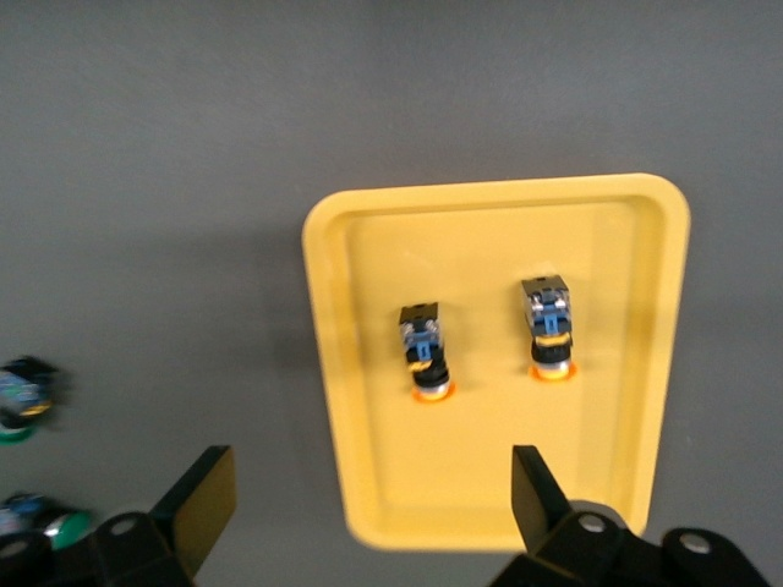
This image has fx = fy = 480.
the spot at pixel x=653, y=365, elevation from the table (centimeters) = 2.7
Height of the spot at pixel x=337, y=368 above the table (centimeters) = 2.6
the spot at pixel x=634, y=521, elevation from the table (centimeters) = 2.4
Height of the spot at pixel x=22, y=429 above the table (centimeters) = 2.1
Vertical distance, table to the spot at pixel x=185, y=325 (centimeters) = 0.0
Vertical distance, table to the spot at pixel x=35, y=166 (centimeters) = 0.0
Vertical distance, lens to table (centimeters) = 36.0
